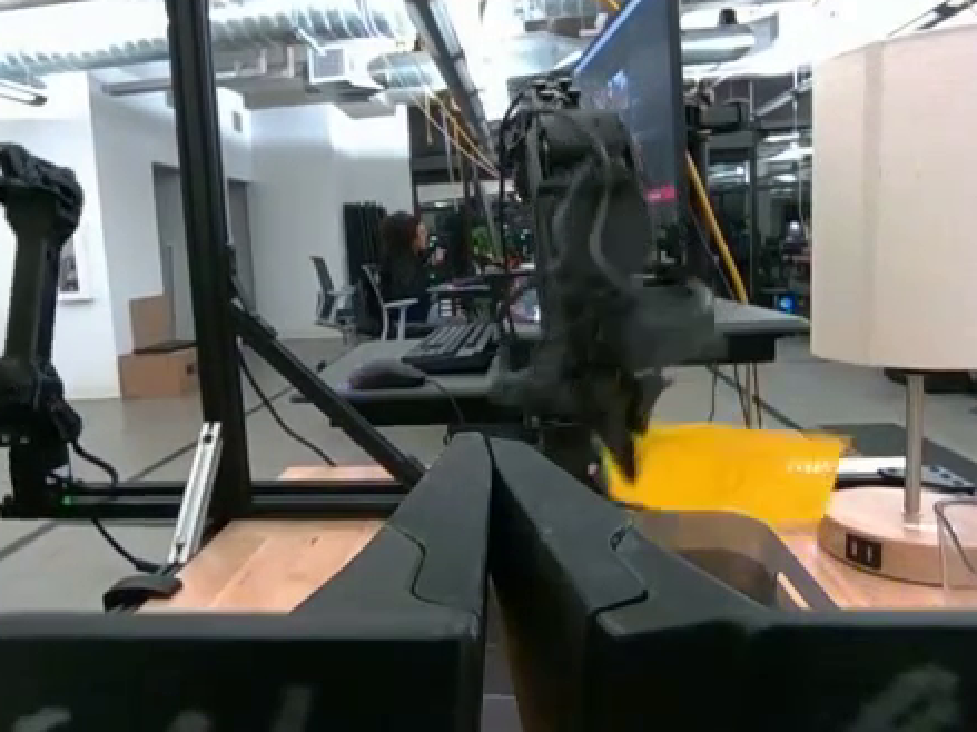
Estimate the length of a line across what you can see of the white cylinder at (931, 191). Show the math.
Physical span ≈ 23.8 cm
Edges: (929, 368), (934, 32)
Apparent span = √((934 - 929)² + (368 - 32)²) = 336 px
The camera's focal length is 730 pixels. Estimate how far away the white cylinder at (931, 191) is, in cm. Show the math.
Distance = focal length · physical span / apparent span = 730 · 23.8 / 336 = 51.7 cm
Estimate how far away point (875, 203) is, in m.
0.538
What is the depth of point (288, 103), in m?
5.326
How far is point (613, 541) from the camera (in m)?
0.070
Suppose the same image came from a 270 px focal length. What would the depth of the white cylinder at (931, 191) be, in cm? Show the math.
Distance = focal length · physical span / apparent span = 270 · 23.8 / 336 = 19.1 cm
